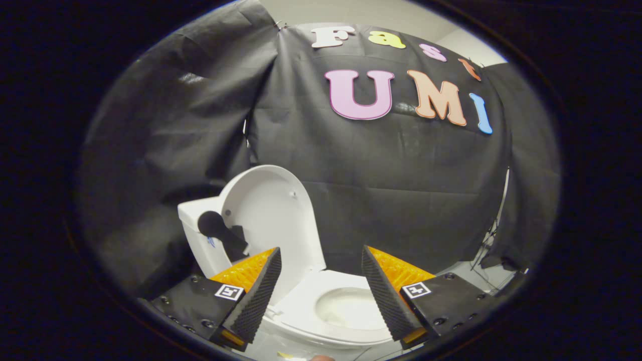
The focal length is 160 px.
How far away from the viewer does the spot at [357, 100] sit? (in centimetres) Tell me briefly.
Answer:
It's 60.9 centimetres away.
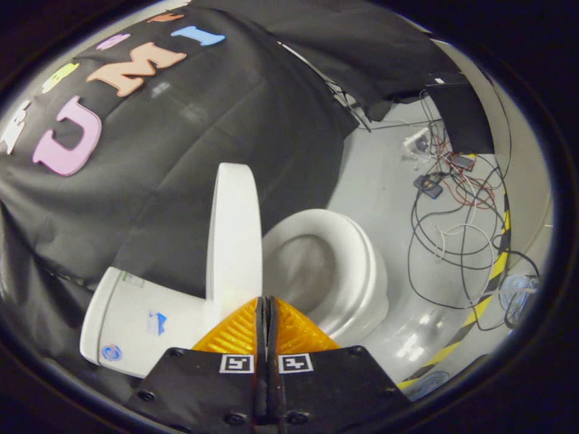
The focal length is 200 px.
How far away from the viewer does the glossy grey floor @ [379, 181] sit? (in centimetres) Tell me briefly.
Answer:
It's 84.9 centimetres away.
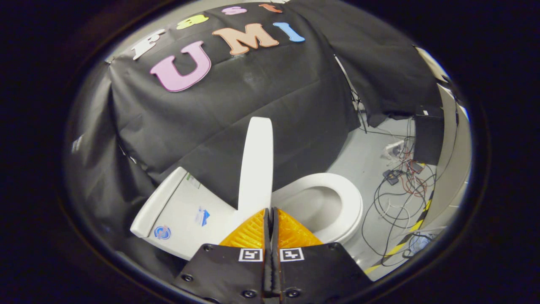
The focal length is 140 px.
How far away from the viewer does the tank @ [181, 215] sit? (in centimetres) Tell me briefly.
Answer:
It's 27.8 centimetres away.
